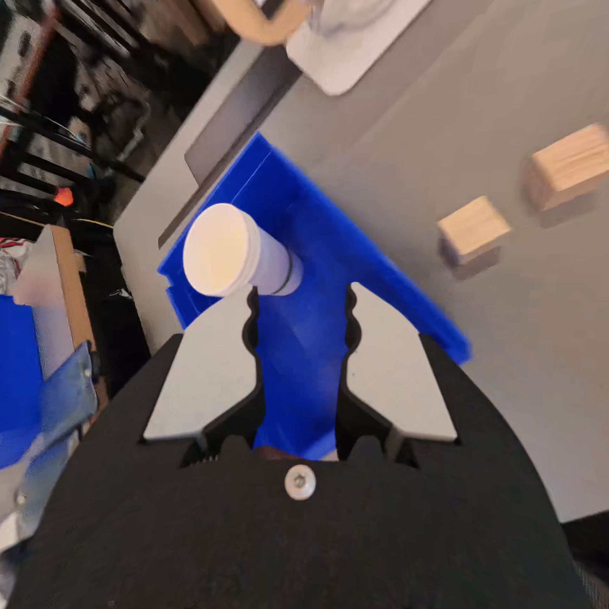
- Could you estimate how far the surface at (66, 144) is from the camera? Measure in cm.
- Looks like 83.1 centimetres.
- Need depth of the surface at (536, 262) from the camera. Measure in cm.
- It's roughly 22.8 centimetres from the lens.
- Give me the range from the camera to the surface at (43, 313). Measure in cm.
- That's 51.6 centimetres.
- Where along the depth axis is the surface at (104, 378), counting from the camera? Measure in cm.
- The surface at (104, 378) sits about 46.1 centimetres away.
